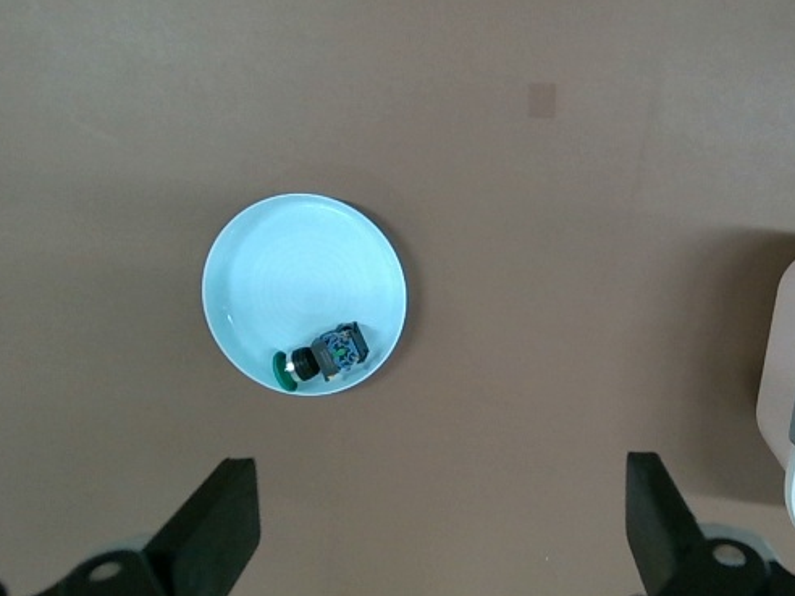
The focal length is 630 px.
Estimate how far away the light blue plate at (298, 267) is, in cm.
57.4
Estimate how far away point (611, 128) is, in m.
0.543
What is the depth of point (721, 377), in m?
0.568
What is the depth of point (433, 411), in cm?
58.6
